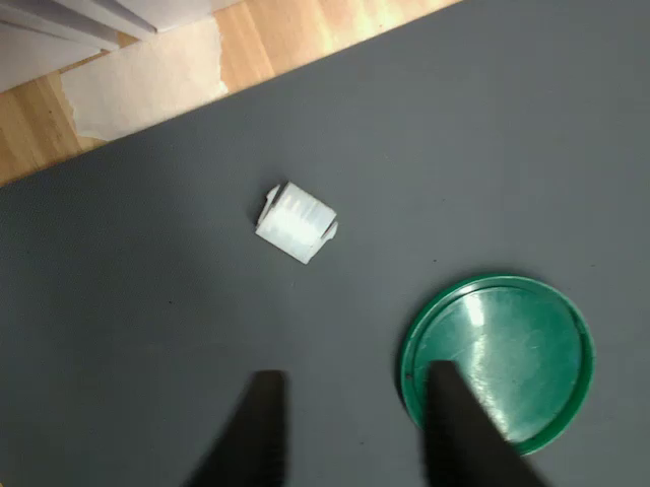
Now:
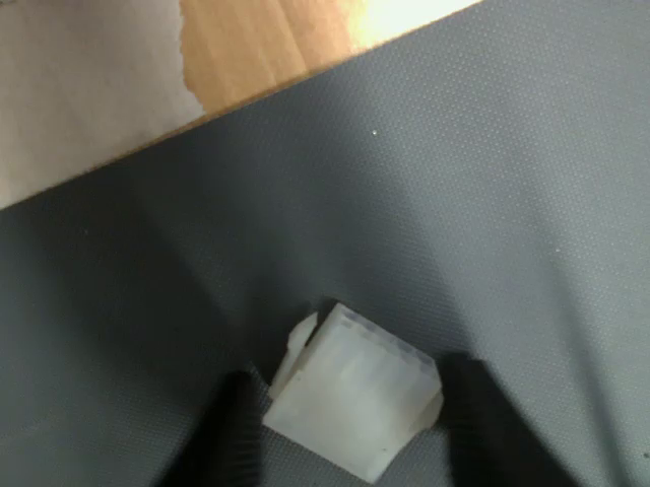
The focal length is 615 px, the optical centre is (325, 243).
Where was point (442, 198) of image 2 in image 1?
[335, 131]
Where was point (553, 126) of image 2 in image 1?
[381, 99]
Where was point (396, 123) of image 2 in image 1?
[314, 97]
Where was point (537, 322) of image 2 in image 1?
[380, 191]
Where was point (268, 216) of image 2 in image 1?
[257, 139]
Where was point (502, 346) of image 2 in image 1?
[365, 204]
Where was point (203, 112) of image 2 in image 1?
[228, 91]
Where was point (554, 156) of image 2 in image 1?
[382, 113]
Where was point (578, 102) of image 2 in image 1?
[390, 90]
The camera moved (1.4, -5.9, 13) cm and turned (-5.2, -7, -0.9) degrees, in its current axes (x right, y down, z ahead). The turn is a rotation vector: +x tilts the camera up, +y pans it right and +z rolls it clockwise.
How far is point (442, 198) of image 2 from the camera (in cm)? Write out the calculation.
In image 1: (335, 131)
Lens distortion: small
Corrected for the turn = (335, 131) rotated by (5.2, 7, 0.9) degrees = (414, 72)
Parallax in y = 72 - 198 = -126 px
Pixels from centre = 72 - 243 = -171 px
Depth = (focal length · move down - pixels from centre · move ahead) / parallax = (615 · (-5.9) - (-171) · 13) / (-126) = (-3628.5 - (-2223)) / (-126) = -1405.5 / (-126) = 11.2 cm
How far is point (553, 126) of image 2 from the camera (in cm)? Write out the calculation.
In image 1: (381, 99)
Lens distortion: small
Corrected for the turn = (381, 99) rotated by (5.2, 7, 0.9) degrees = (463, 37)
Parallax in x = 463 - 553 = -90 px
Pixels from centre = 463 - 325 = 138 px
Depth = (focal length · move right - pixels from centre · move ahead) / parallax = (615 · 1.4 - 138 · 13) / (-90) = (861 - 1794) / (-90) = -933 / (-90) = 10.4 cm
